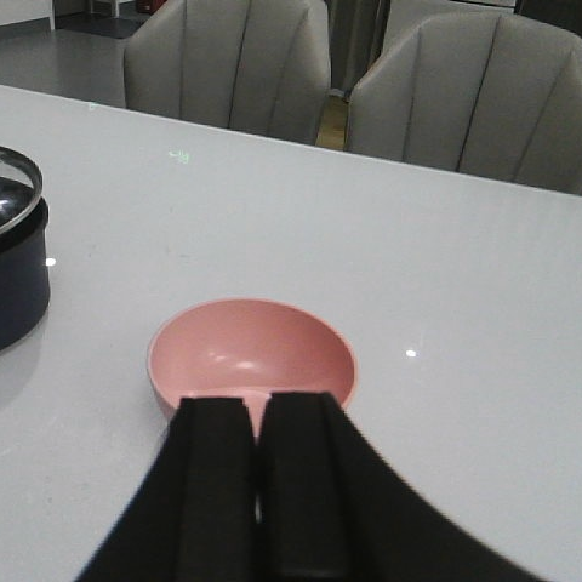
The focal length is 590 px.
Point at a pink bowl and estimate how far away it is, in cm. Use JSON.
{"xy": [241, 348], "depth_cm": 45.3}
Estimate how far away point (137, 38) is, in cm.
131.2
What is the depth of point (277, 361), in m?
0.446
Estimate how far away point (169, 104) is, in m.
1.385
